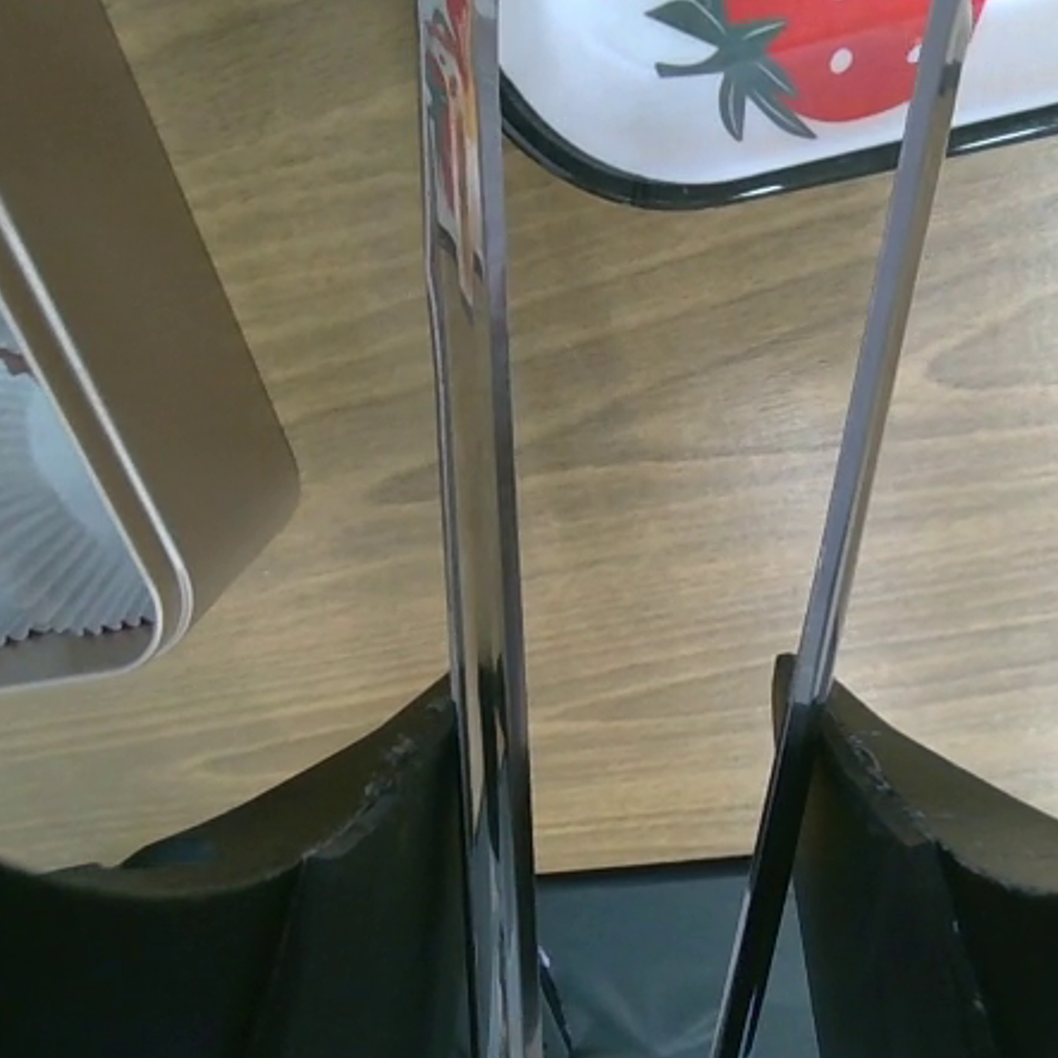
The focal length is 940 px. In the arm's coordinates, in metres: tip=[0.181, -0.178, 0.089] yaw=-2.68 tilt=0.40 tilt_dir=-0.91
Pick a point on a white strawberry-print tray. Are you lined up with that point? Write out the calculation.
White strawberry-print tray: pixel (710, 87)
Where the gripper would land: (666, 476)
Gap right in the image: about 0.008 m
Gap up in the image: about 0.084 m
Image right, in the arm's axes = (cos(yaw), sin(yaw)) = (cos(-2.68), sin(-2.68)) = (-0.895, -0.445)
Image up, in the arm's axes = (-sin(yaw), cos(yaw)) = (0.445, -0.895)
Move = gap right * image right + gap up * image up = 0.008 * (-0.895, -0.445) + 0.084 * (0.445, -0.895) = (0.030, -0.079) m
Target = tip + move = (0.181, -0.178) + (0.030, -0.079) = (0.211, -0.257) m
Distance to move = sqrt(0.030^2 + (-0.079)^2) = 0.085 m
Lined up (within 0.02 m)? 0.085 >= 0.02, so no
